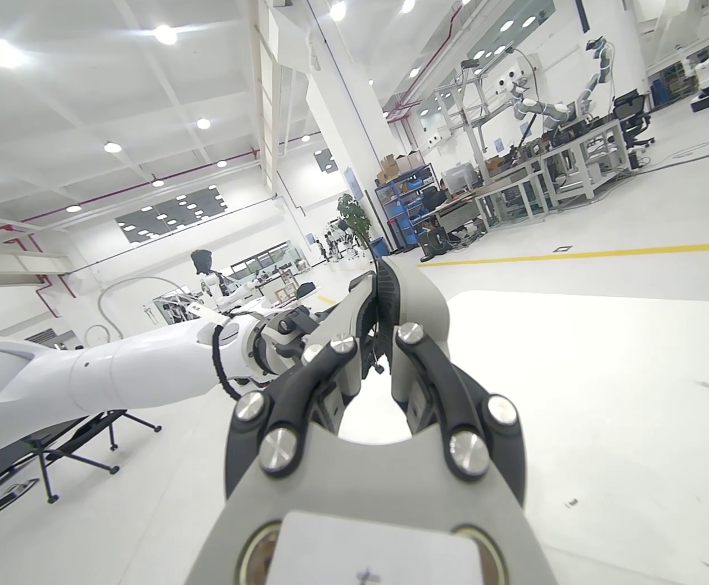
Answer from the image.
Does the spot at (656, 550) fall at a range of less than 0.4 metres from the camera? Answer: Yes
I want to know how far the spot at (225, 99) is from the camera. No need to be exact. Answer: 4.9 metres
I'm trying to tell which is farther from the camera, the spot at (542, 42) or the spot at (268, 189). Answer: The spot at (268, 189)
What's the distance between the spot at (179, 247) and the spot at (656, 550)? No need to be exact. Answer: 7.7 metres
